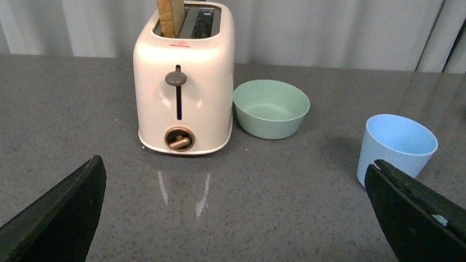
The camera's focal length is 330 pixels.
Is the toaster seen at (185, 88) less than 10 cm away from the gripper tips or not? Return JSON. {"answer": false}
